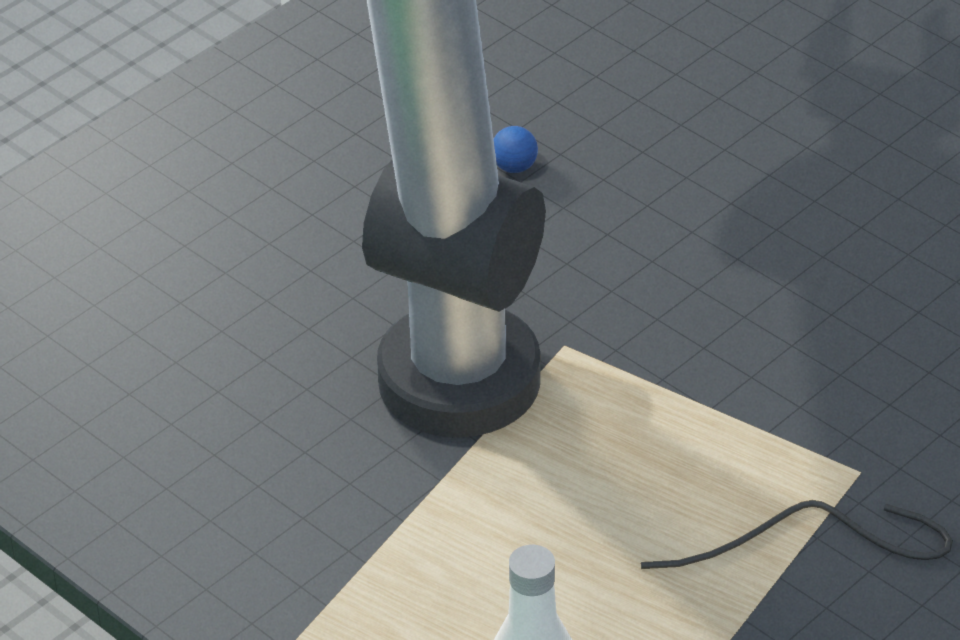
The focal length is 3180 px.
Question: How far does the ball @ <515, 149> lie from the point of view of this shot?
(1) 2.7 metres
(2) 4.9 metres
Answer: 1

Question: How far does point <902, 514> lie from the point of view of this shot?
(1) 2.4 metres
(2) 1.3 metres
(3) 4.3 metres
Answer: 1

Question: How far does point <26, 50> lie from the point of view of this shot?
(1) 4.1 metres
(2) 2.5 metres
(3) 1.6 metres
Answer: 1

